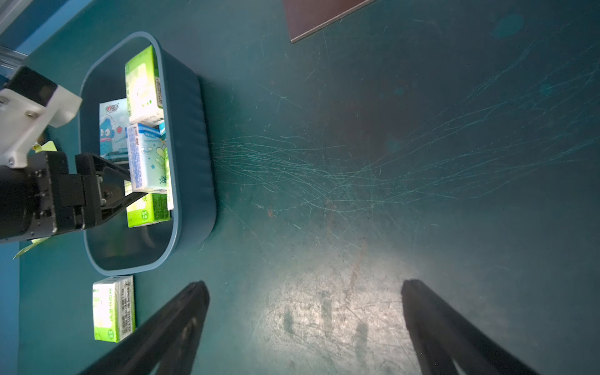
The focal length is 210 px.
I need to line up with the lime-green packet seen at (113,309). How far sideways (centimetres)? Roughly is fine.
left by 26
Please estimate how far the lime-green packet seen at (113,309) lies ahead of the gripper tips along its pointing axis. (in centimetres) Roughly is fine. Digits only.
12
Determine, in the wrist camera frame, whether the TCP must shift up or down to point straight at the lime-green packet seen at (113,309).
down
